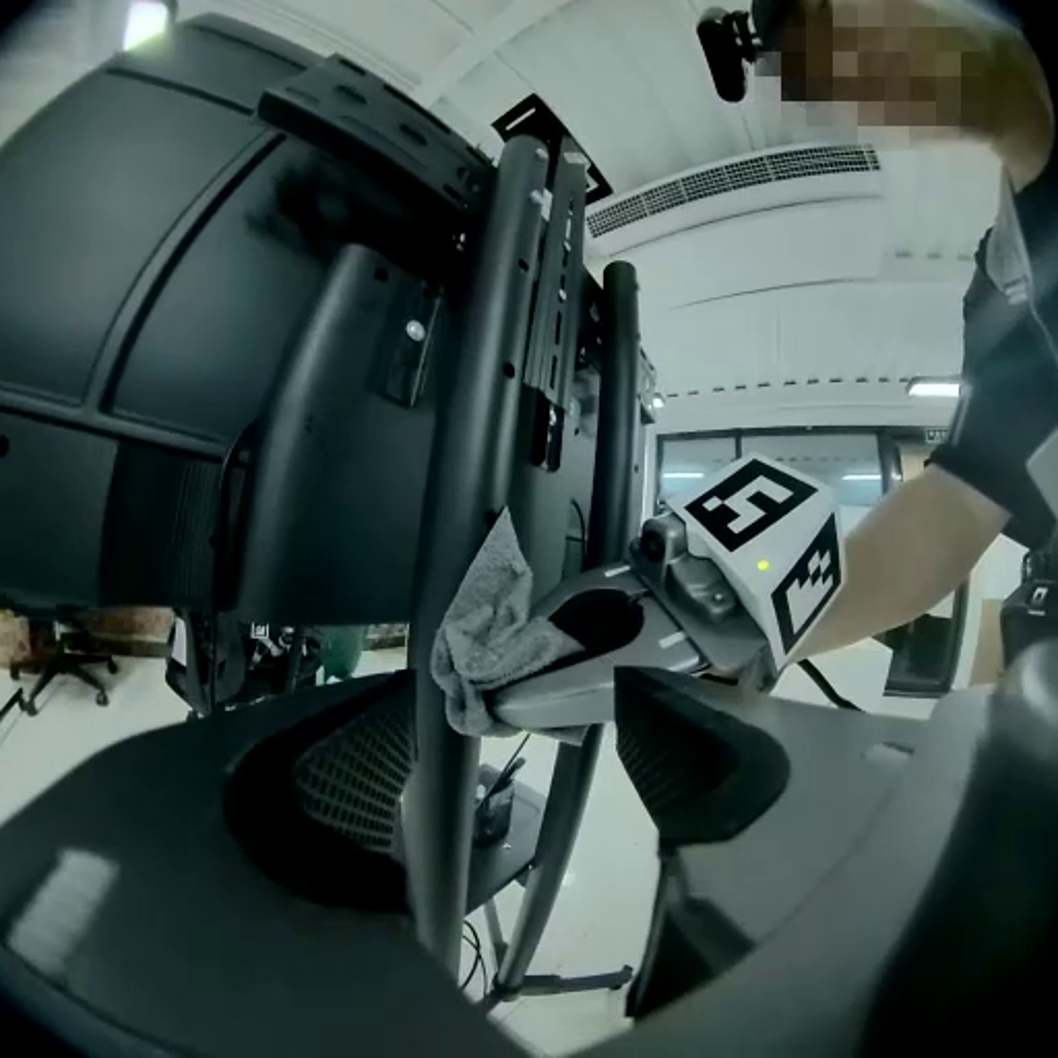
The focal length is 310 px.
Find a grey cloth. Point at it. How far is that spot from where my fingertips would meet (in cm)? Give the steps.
Where the fingertips would meet: pixel (538, 666), depth ≈ 11.0 cm
Grey cloth: pixel (488, 645), depth ≈ 14.1 cm
Ahead = object depth - fingertip depth = 14.1 - 11.0 = 3.1 cm
Right of the fingertips ≈ -2.1 cm
Down from the fingertips ≈ 0.5 cm
Straight-line distance = √(ahead² + right² + down²) = √(3.1² + (-2.1)² + 0.5²) = 3.8 cm
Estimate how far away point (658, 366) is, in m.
2.786
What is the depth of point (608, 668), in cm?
13.0
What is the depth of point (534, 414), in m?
0.358
